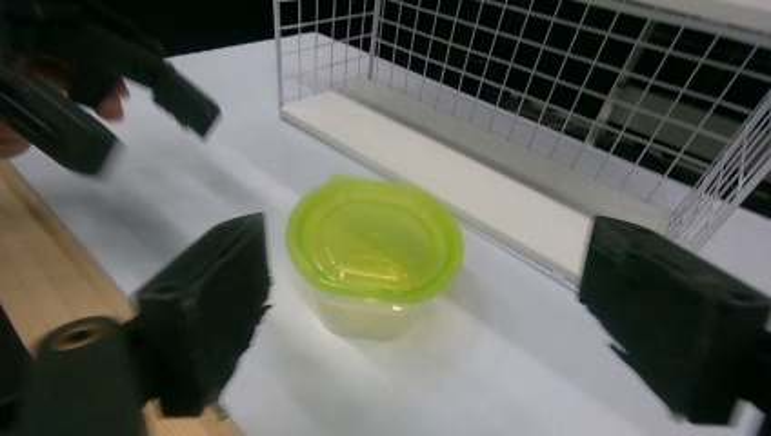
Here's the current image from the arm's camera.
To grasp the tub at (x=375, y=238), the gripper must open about 9.4 cm.
